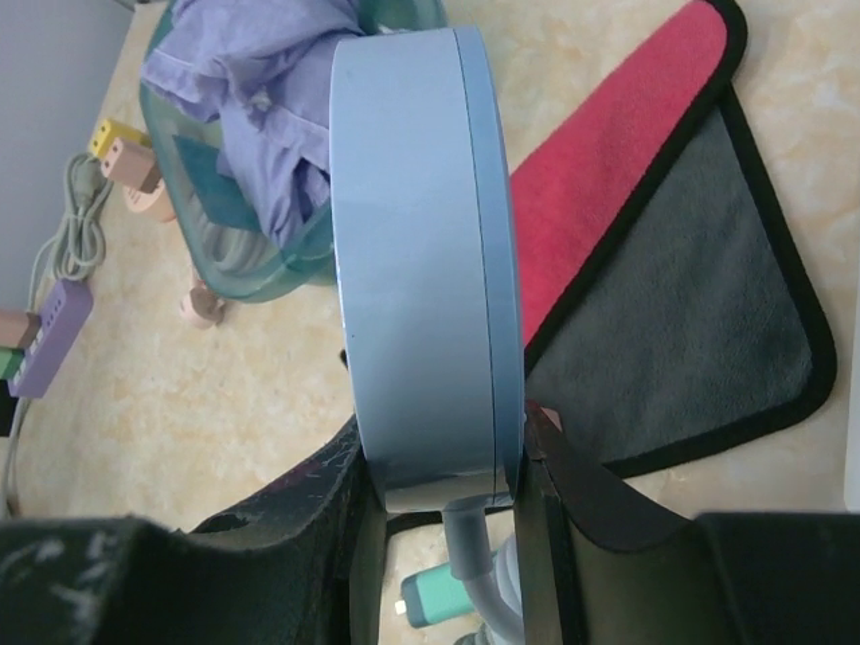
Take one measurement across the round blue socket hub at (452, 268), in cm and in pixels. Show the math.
Physical size ≈ 3.0 cm
Endpoints: (337, 279), (515, 263)
Size in pixels = √((515 - 337)² + (279 - 263)²) = 179 px
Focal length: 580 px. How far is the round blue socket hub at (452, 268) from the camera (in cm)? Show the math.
Distance = focal length · physical size / size in pixels = 580 · 3.0 / 179 = 9.7 cm
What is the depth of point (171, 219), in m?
0.627
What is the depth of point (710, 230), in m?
0.297
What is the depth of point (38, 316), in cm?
70.2
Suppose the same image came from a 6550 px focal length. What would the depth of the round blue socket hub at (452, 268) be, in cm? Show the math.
Distance = focal length · physical size / size in pixels = 6550 · 3.0 / 179 = 109.8 cm
